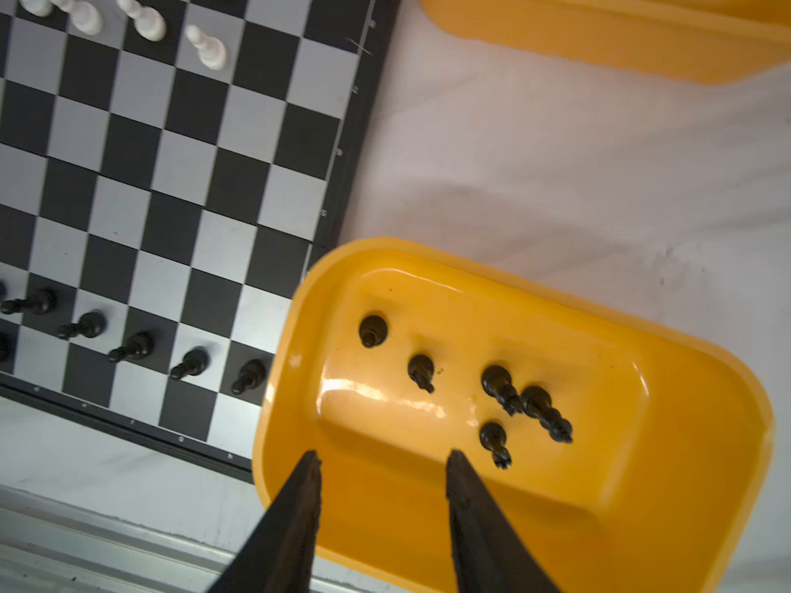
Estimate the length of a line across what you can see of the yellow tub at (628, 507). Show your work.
Real size ≈ 24.3 cm
Edges: (271, 369), (743, 527)
Apparent size = √((743 − 271)² + (527 − 369)²) = 498 px
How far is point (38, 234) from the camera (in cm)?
21.8
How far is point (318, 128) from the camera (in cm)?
20.1
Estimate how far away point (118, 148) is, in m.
0.209
